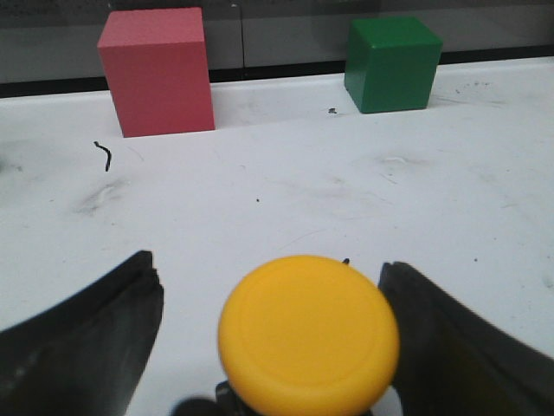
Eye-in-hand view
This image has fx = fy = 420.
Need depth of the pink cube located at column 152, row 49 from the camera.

9.6 in

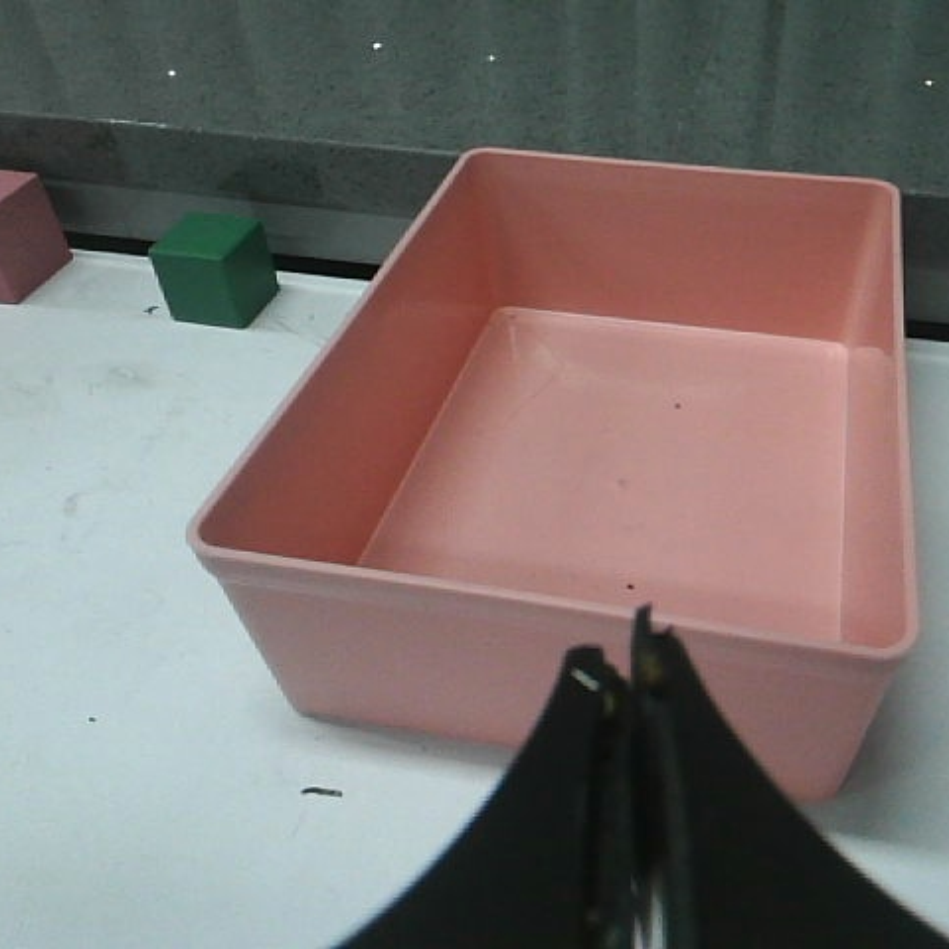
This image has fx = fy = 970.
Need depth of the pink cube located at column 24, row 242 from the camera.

24.2 in

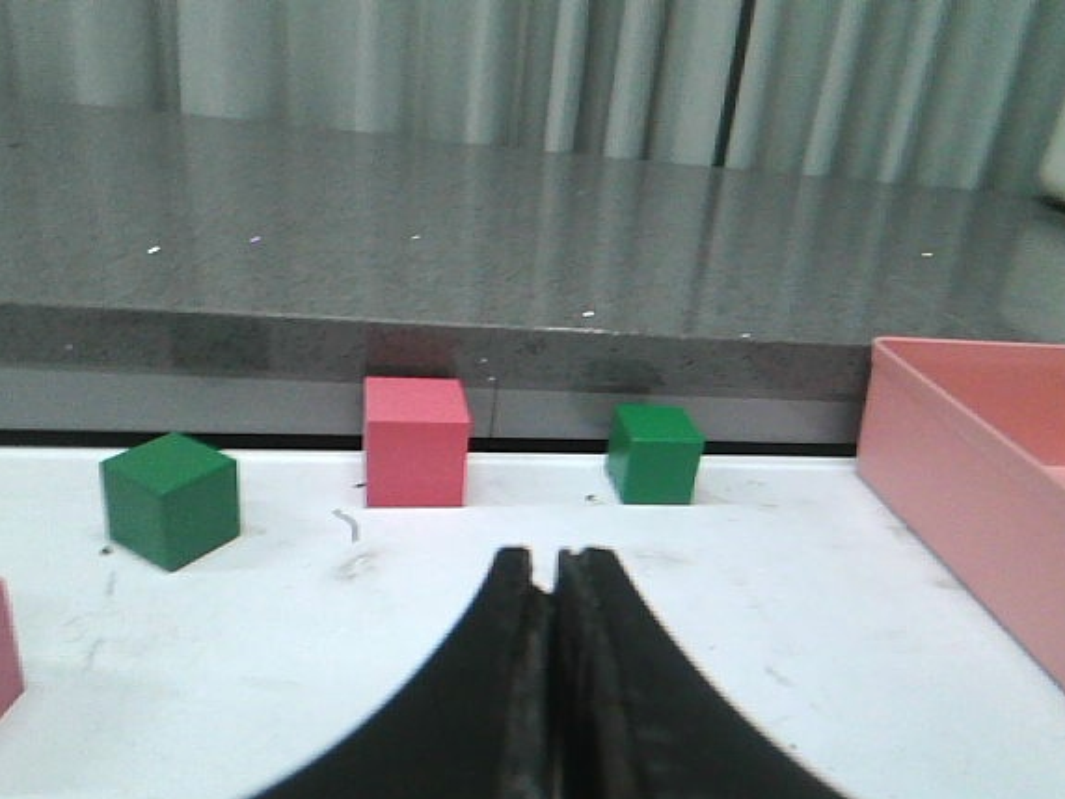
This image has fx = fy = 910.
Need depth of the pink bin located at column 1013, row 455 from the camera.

19.9 in

